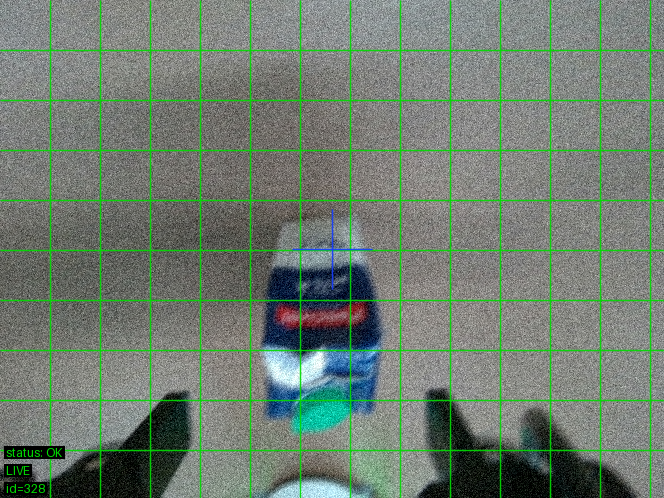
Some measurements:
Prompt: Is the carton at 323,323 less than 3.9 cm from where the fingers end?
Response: No

